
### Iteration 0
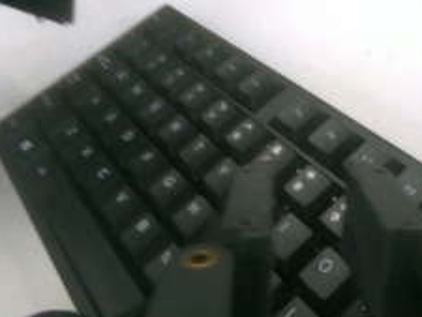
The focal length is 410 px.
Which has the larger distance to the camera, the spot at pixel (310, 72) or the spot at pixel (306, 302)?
I'd go with the spot at pixel (310, 72).
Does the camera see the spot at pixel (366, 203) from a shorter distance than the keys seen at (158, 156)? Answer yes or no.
Yes
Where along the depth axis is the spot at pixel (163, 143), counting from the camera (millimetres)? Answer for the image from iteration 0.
The camera is 189 millimetres from the spot at pixel (163, 143).

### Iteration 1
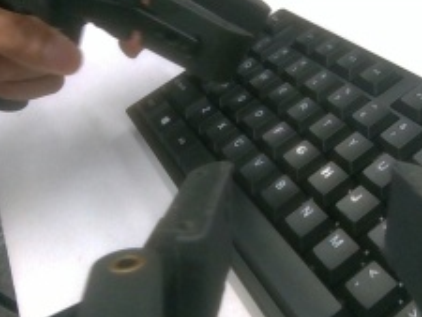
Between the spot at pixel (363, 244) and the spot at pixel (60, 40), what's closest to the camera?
It's the spot at pixel (363, 244).
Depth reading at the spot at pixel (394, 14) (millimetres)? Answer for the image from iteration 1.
It's about 264 millimetres away.
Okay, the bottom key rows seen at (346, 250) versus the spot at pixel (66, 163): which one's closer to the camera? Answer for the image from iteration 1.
I'd say the bottom key rows seen at (346, 250).
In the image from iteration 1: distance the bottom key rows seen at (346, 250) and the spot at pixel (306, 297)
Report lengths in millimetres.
Looks like 23 millimetres.
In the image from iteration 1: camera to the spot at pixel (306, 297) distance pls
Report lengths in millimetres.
I'd say 141 millimetres.
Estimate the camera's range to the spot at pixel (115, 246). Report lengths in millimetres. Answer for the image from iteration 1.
Approximately 217 millimetres.
